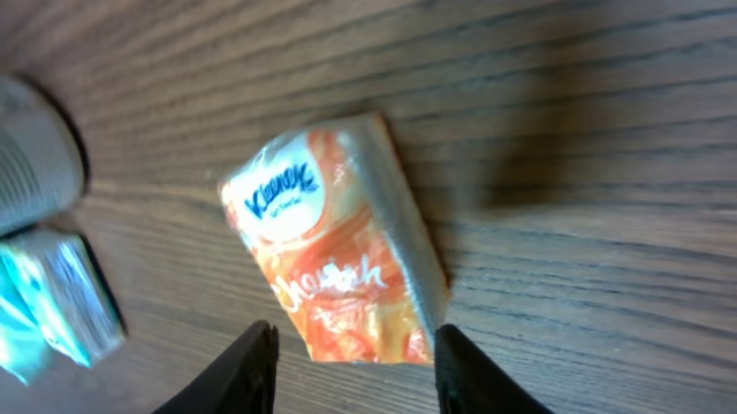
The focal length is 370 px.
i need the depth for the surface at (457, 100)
~104 millimeters.
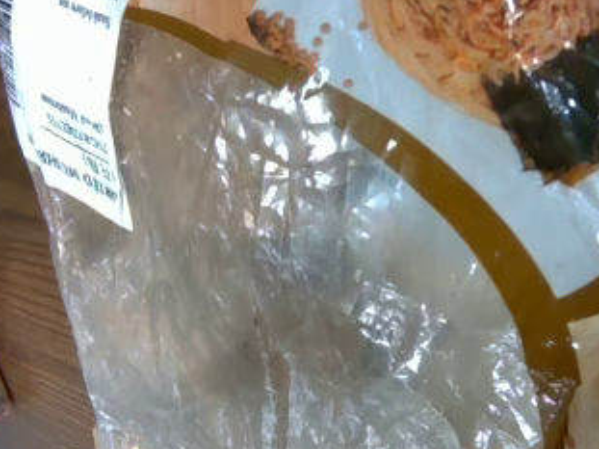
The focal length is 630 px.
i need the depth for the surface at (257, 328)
~106 millimeters.
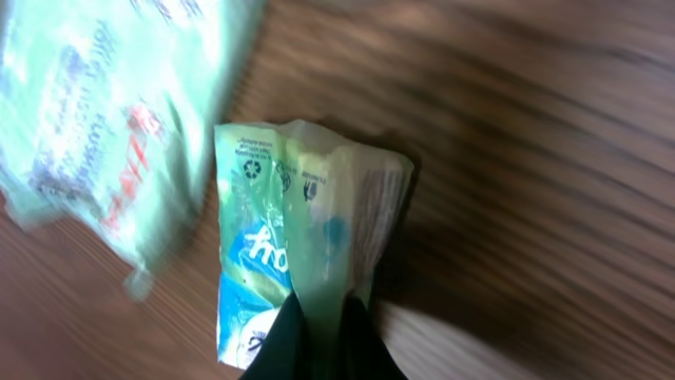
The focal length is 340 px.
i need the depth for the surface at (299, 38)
~100 millimeters.
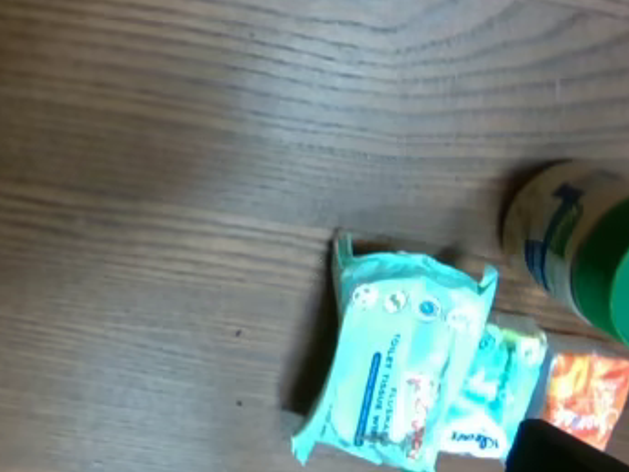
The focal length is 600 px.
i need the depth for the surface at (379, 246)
~311 millimeters.
